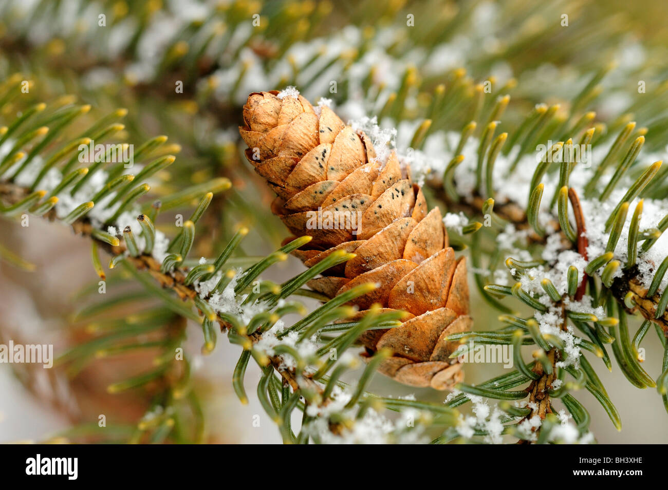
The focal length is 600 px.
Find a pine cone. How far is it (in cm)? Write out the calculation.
Position in the image: (369, 231)
Opposite edges: (265, 93), (461, 377)
Apparent size = sqrt((461 - 265)^2 + (377 - 93)^2) = 345 px
Real size: about 4.3 cm
Distance = focal length * real size / apparent size = 600 * 4.3 / 345 = 7.5 cm
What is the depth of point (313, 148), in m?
0.074
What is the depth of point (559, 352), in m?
0.075
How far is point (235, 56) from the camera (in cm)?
10.8
